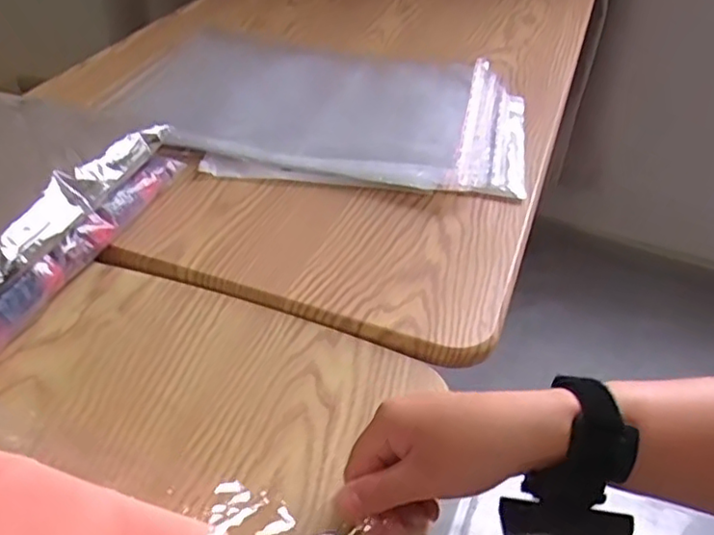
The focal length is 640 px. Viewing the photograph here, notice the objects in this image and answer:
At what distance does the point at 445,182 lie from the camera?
609 mm

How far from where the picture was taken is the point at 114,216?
54.2cm

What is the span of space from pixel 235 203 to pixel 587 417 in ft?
1.26

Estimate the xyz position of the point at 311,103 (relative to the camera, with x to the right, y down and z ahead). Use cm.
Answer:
(-5.2, -18.7, 72.7)

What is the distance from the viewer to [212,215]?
23.26 inches

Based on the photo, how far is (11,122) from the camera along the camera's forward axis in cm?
55.6

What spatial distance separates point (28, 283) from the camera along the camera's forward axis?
0.47m

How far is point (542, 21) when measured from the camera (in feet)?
3.39

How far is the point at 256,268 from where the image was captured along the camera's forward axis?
0.54 meters

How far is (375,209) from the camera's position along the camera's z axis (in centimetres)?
61.4

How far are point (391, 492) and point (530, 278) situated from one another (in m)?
1.40

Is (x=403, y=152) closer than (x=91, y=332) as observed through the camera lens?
No

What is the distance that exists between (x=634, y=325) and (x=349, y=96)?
123.0 centimetres

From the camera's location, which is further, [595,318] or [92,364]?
[595,318]

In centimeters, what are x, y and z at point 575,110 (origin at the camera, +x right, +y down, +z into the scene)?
(48.8, -35.2, 142.7)

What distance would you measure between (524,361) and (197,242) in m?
1.17

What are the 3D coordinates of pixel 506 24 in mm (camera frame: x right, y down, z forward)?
(237, -386, 1014)

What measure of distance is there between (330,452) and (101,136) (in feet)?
1.07

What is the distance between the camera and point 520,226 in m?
0.60

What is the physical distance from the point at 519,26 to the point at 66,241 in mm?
795

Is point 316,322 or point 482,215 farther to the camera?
point 482,215

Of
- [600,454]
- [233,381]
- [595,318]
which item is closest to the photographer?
[600,454]

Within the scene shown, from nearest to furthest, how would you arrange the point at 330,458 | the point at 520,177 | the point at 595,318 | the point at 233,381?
the point at 330,458 → the point at 233,381 → the point at 520,177 → the point at 595,318
